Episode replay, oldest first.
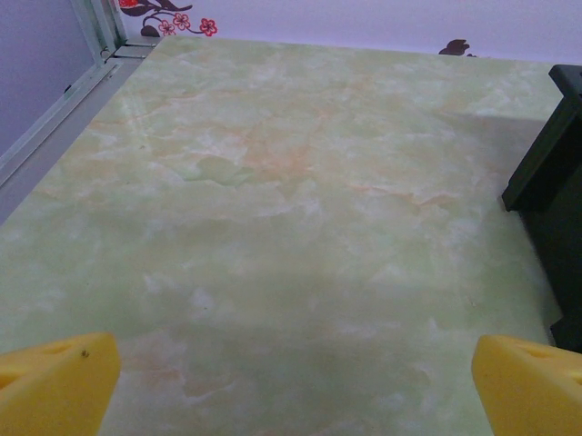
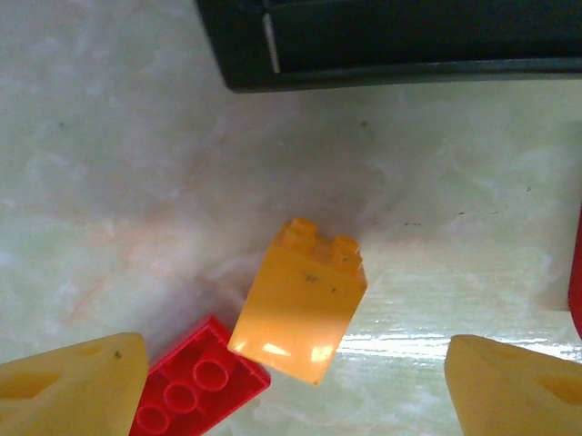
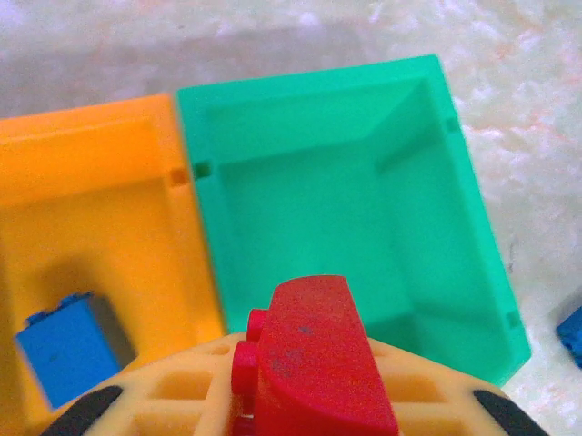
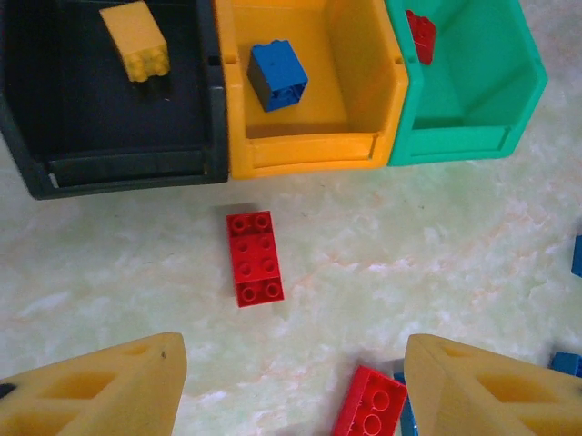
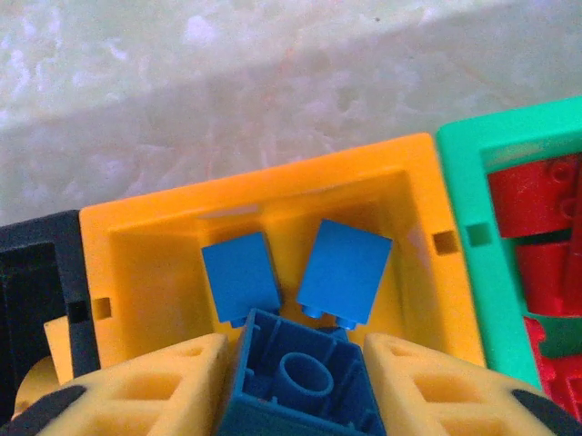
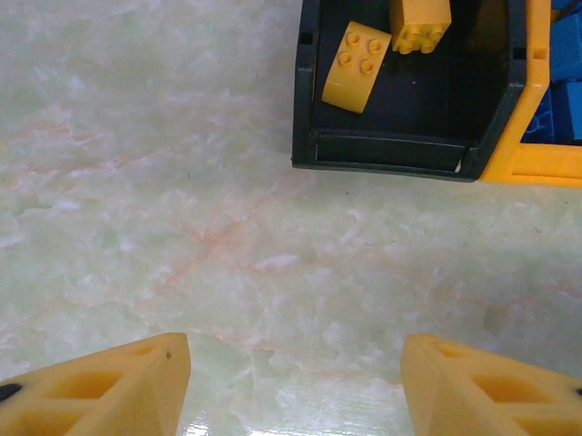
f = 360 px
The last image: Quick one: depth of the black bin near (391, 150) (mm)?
220 mm.
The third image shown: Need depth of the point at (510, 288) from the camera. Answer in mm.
I'd say 154 mm.
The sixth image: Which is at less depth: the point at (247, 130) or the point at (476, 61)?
The point at (476, 61) is nearer.
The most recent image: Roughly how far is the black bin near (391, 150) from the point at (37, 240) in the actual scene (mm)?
It comes to 255 mm.
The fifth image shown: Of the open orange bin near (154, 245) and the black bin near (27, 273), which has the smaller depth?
The open orange bin, by the look of it.
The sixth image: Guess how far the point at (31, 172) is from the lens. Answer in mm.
The camera is 263 mm from the point at (31, 172).
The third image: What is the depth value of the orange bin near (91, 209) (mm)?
The orange bin near (91, 209) sits about 201 mm away.
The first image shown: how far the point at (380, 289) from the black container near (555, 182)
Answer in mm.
approx 112 mm
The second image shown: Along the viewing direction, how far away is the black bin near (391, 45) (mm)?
Looks like 87 mm.
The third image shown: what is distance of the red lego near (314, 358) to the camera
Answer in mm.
Somewhere near 62 mm.
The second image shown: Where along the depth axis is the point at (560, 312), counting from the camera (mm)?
130 mm, roughly.
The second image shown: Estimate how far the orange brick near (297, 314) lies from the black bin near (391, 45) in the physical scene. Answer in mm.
78 mm
